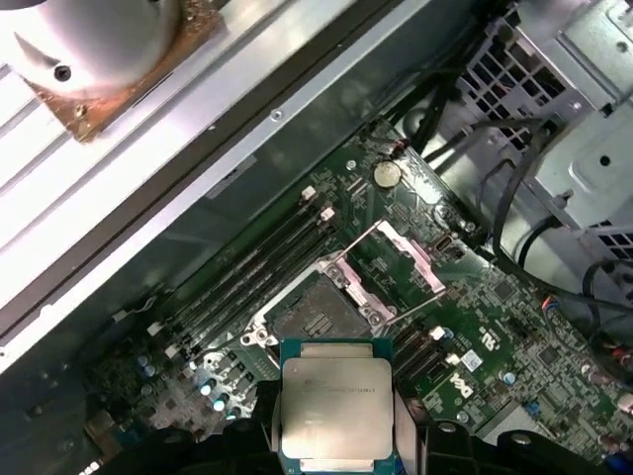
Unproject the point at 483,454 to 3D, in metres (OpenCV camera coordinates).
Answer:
(0.045, 0.057, 0.105)

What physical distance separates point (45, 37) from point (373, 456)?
0.310 meters

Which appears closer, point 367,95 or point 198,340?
point 367,95

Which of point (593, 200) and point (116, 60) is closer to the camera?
point (593, 200)

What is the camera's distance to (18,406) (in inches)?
7.83

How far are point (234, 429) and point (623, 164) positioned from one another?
9.44 inches

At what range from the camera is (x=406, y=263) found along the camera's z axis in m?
0.295

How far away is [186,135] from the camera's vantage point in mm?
324

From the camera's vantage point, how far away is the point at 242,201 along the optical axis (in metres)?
0.240

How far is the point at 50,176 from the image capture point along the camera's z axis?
32.3cm

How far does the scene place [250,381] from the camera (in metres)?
0.291

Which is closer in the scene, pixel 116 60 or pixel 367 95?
pixel 367 95

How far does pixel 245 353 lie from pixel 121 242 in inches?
6.64

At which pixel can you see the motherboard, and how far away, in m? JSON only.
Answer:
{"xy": [482, 332], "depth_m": 0.291}

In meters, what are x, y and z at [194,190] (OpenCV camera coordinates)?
(-0.045, -0.019, 0.148)

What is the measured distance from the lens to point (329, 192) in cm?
29.8

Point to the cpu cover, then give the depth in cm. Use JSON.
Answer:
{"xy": [401, 259], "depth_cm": 29.5}

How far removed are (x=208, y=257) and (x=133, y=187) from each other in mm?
93

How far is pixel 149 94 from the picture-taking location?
0.326 m
